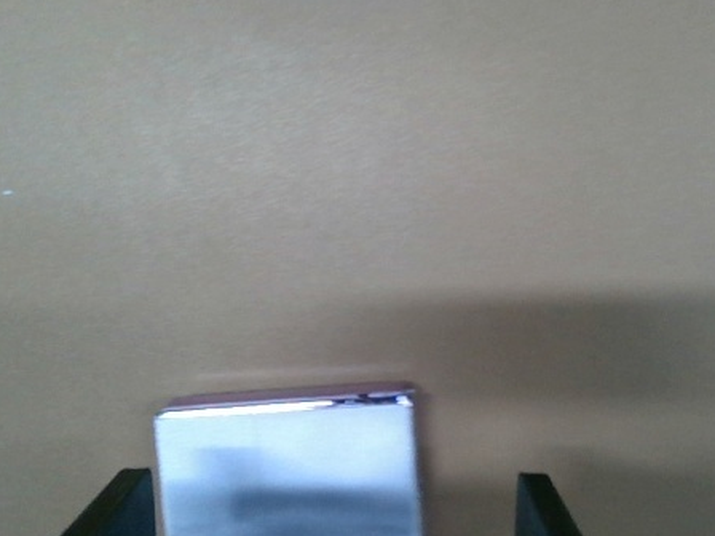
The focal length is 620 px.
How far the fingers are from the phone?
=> I estimate 3.1 cm.
